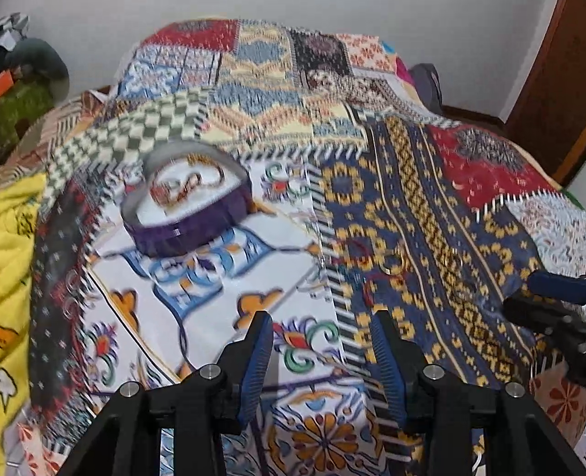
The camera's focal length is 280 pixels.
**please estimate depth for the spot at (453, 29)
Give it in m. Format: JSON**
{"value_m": 1.121}

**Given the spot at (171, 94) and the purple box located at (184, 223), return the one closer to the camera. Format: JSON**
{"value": "purple box located at (184, 223)"}

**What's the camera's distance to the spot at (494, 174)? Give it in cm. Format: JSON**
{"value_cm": 24.1}

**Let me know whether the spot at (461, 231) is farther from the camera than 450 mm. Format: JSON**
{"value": false}

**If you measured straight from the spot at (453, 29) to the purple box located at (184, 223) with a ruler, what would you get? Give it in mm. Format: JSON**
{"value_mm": 1856}

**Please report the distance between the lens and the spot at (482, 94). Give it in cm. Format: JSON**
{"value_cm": 150.8}

